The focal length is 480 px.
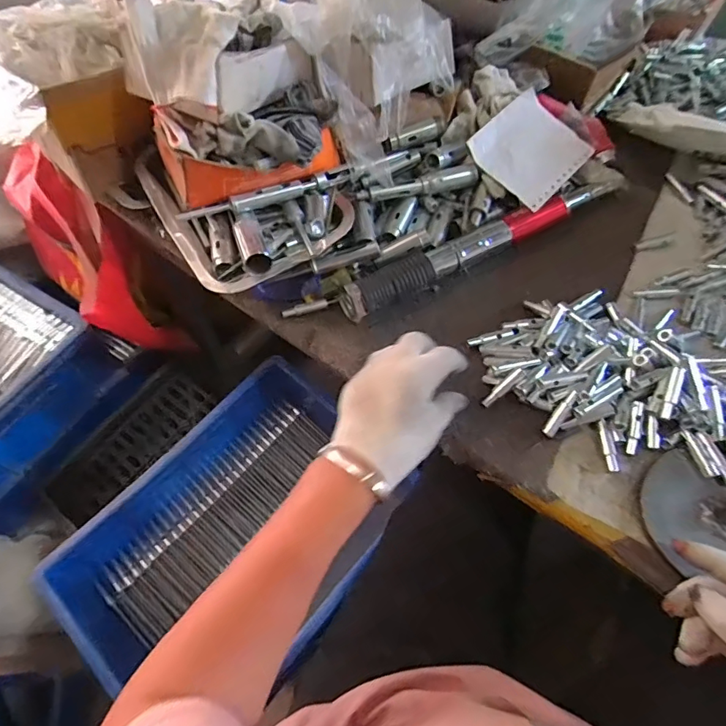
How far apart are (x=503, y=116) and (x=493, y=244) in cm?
18.0

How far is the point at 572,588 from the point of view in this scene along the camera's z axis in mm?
612

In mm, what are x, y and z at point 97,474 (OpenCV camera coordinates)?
(-445, 186, 804)

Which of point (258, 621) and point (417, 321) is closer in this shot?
point (258, 621)

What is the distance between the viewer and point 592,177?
61.9 centimetres

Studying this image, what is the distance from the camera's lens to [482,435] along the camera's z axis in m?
0.466

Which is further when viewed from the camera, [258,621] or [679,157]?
[679,157]

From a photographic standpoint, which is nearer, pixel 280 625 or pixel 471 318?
pixel 280 625

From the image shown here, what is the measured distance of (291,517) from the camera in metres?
0.352

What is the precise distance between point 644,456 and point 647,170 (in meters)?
0.413

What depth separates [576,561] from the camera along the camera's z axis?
0.604 metres

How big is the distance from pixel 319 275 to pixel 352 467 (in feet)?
0.840

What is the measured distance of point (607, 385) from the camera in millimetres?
467

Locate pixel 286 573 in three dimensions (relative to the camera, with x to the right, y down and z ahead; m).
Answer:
(-0.056, 0.152, 0.347)

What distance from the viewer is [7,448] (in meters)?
0.727

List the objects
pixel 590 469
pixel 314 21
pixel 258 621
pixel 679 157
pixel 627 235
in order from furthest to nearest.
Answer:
pixel 679 157 → pixel 627 235 → pixel 314 21 → pixel 590 469 → pixel 258 621

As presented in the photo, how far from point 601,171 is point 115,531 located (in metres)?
0.796

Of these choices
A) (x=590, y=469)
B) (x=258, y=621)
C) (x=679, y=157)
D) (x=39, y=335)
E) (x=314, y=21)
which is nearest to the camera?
(x=258, y=621)

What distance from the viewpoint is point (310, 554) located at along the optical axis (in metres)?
0.352

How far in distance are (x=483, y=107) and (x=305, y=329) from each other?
37.8 cm

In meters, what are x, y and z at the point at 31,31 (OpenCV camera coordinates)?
(-0.373, -0.373, 0.540)

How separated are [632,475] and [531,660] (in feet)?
1.120

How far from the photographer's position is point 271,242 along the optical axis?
1.753 ft
